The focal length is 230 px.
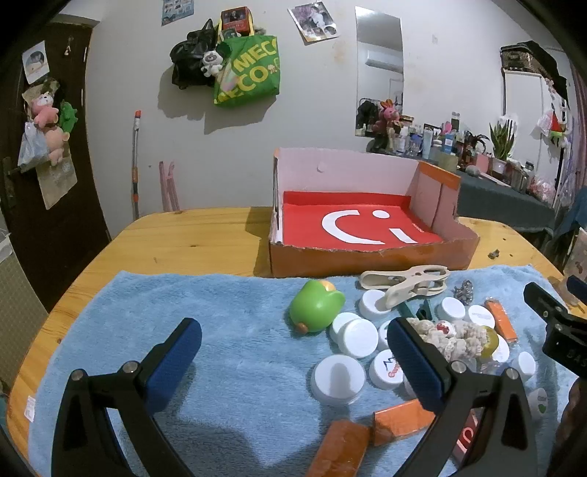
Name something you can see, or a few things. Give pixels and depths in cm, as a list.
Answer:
- glossy green toy [316,310]: 16.6 cm

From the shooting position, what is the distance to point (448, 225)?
31.2 cm

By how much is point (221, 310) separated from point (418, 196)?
39.2 cm

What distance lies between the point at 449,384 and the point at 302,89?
4.224 ft

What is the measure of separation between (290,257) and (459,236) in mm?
269

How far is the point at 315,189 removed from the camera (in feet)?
1.31

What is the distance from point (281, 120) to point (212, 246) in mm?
1018

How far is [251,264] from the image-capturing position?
0.920ft

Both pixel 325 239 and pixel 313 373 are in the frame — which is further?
pixel 325 239

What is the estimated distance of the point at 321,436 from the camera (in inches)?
4.10

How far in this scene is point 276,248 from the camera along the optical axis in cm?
23.5

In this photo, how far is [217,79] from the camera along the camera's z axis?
2.678 ft

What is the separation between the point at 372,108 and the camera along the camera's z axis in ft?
3.21

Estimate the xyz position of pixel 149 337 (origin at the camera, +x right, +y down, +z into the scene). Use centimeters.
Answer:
(-13.5, 7.7, 16.7)

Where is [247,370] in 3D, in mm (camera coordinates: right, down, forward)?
(-35, 86, 149)

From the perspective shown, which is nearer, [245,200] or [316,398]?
[316,398]

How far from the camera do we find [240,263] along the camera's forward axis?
28.3cm

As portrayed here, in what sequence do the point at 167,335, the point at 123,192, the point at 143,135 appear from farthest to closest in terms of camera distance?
the point at 123,192
the point at 143,135
the point at 167,335
